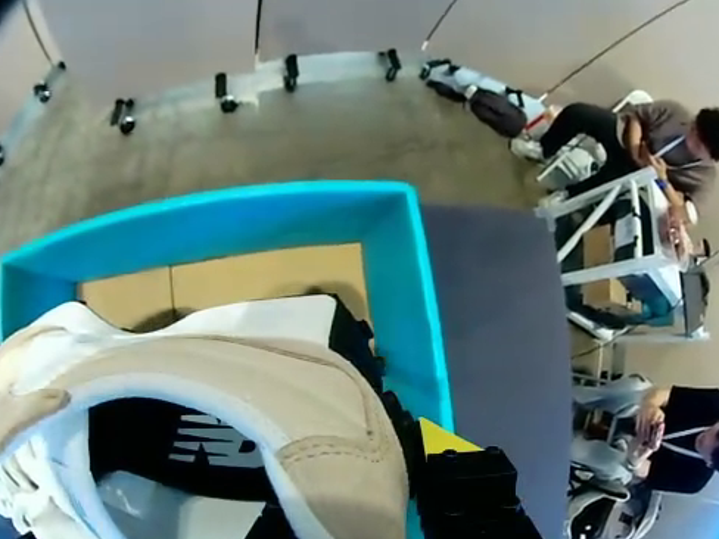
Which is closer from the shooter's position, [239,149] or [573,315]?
[239,149]

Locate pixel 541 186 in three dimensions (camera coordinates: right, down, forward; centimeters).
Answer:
(101.9, -51.0, 151.8)

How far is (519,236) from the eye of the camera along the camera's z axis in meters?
0.413

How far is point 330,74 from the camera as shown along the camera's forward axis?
1.303 m

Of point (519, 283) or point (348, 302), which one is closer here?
point (348, 302)

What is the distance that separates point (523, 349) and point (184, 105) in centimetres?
154.4

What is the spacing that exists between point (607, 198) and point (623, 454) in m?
0.987

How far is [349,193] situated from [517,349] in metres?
0.322

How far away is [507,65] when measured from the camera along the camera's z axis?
1336 mm

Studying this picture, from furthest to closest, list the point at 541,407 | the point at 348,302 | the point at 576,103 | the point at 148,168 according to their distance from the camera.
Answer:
the point at 576,103 → the point at 148,168 → the point at 541,407 → the point at 348,302

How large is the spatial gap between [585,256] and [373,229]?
1085mm

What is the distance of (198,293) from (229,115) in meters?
1.181

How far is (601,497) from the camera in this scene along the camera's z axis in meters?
0.621

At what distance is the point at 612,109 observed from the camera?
3.977ft

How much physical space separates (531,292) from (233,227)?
0.391 metres

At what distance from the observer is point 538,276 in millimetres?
409

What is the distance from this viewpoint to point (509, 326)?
1.248 feet

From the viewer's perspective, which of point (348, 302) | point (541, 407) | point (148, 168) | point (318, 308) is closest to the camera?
point (318, 308)

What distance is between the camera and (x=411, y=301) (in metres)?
0.225

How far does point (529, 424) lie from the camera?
1.169 feet

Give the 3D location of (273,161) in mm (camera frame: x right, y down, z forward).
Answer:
(-349, -436, 1159)

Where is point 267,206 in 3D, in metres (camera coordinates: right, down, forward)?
(-0.065, -0.045, 0.211)

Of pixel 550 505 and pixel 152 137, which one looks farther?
pixel 152 137
